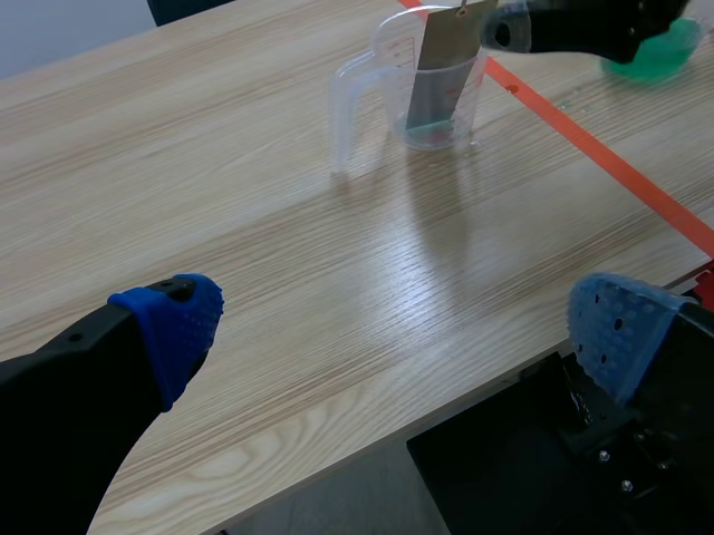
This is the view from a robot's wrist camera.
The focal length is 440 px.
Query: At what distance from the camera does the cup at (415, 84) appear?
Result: Approx. 31.5 cm.
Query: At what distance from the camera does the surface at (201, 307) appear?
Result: Approx. 10.1 cm.
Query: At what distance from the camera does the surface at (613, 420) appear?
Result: Approx. 43.9 cm.
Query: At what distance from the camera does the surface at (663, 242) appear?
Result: Approx. 30.7 cm.
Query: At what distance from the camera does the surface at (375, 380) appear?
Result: Approx. 27.7 cm.
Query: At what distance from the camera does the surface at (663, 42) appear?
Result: Approx. 37.1 cm.
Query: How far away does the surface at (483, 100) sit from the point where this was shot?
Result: Approx. 41.2 cm.
